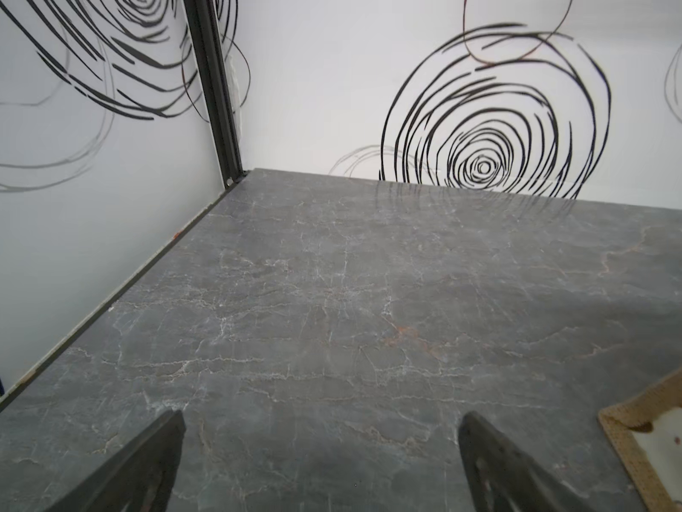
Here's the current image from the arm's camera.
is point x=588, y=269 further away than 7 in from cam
Yes.
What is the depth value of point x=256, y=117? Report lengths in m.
About 0.498 m.
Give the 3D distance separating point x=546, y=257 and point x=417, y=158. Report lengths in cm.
About 24.2 cm.
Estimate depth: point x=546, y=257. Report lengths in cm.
About 32.9 cm.
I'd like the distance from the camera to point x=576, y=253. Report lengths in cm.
About 33.7 cm.
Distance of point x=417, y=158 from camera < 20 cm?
No.
